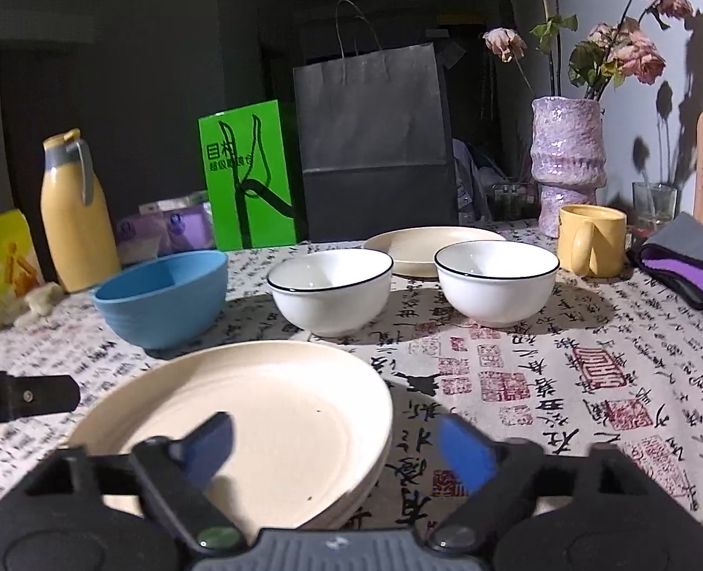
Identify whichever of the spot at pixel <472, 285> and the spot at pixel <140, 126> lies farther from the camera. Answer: the spot at pixel <140, 126>
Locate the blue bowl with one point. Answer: <162, 297>
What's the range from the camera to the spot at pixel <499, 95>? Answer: 281.0 centimeters
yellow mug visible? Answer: yes
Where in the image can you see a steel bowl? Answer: I don't see the steel bowl anywhere in the frame.
